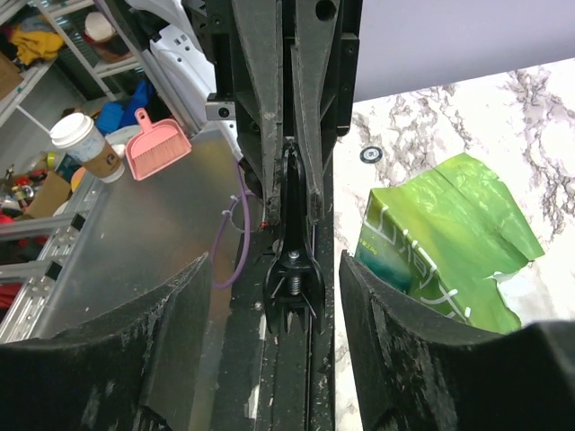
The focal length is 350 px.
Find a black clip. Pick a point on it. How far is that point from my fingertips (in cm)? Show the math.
Where the fingertips would meet: pixel (275, 264), depth ≈ 14.9 cm
Black clip: pixel (294, 286), depth ≈ 13.5 cm
Forward = object depth − fingertip depth = 13.5 − 14.9 = -1.4 cm
Right of the fingertips ≈ 0.8 cm
Down from the fingertips ≈ 0.7 cm
Straight-line distance = √(forward² + right² + down²) = √((-1.4)² + 0.8² + 0.7²) = 1.8 cm
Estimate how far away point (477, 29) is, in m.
0.63
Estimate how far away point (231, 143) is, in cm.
49.5
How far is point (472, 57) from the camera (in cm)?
67.2
